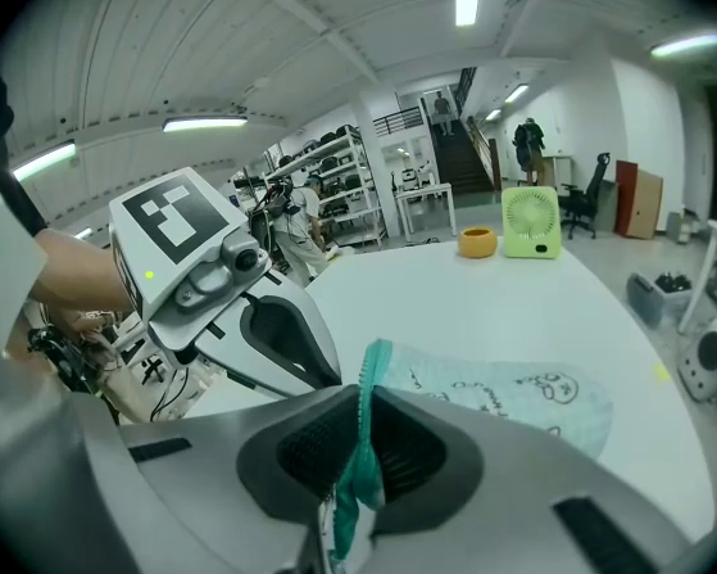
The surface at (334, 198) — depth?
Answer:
roughly 3.09 m
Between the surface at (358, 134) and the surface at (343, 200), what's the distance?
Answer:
roughly 1.18 m
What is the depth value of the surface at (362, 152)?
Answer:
roughly 2.97 m
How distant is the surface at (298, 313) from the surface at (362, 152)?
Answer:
roughly 3.66 m
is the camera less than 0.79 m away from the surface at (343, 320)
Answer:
yes
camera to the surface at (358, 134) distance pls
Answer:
roughly 2.79 m
